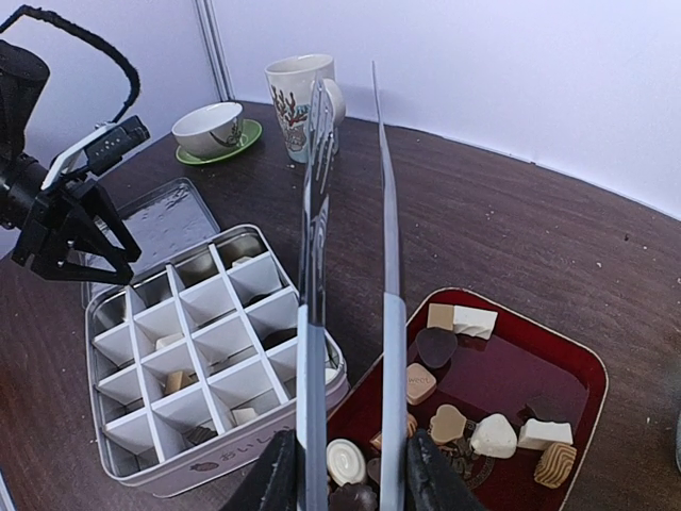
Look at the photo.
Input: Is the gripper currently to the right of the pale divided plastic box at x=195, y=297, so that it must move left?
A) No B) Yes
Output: B
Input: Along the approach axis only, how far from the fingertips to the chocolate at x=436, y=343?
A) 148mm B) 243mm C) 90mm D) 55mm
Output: A
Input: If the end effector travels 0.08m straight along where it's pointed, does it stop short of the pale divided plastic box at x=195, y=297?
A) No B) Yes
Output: B
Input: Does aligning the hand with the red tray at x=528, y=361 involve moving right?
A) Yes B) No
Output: A
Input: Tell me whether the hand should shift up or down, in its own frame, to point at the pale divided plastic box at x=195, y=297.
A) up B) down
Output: B
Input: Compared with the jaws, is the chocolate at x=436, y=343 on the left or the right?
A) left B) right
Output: B
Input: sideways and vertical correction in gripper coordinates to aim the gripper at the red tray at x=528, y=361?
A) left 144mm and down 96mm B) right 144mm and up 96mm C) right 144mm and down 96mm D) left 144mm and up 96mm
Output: C
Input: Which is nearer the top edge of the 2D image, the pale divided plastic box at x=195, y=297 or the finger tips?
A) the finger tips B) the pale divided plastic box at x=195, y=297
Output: B
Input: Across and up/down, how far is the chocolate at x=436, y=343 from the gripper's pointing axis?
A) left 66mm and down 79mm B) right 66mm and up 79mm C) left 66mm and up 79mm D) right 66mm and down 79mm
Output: D
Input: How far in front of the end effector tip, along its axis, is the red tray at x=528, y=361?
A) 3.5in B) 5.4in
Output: B
